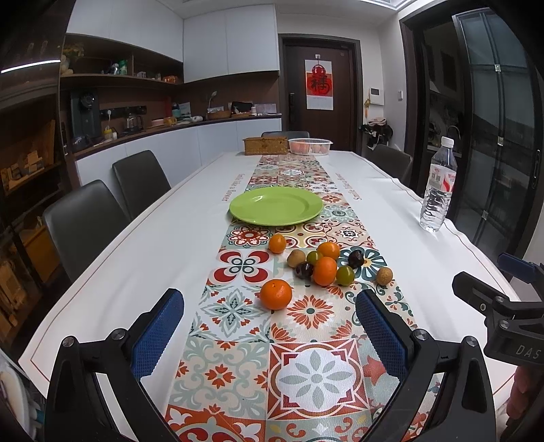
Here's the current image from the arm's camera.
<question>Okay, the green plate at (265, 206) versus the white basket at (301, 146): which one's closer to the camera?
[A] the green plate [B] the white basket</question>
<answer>A</answer>
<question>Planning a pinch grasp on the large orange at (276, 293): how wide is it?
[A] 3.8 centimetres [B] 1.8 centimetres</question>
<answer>A</answer>
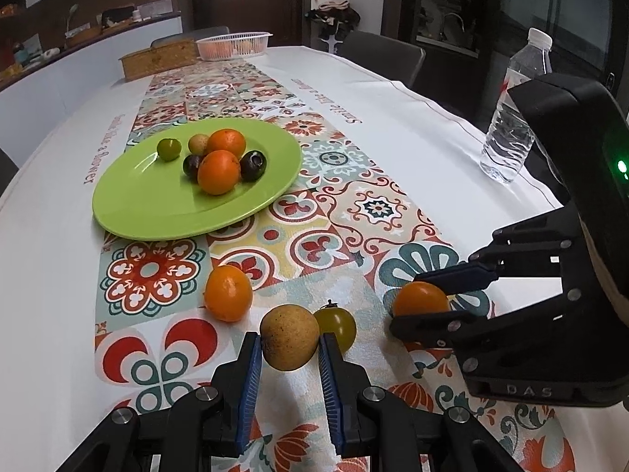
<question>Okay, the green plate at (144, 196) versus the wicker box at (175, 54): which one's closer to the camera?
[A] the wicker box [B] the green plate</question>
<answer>B</answer>
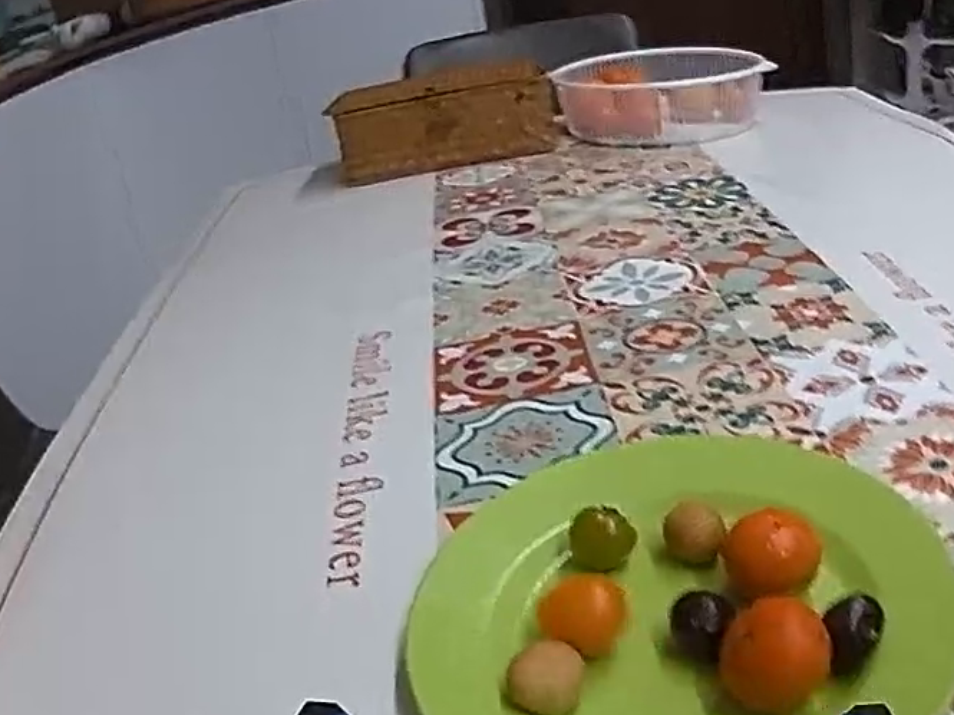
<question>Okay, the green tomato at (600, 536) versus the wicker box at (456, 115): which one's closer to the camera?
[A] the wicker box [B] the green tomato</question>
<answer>B</answer>
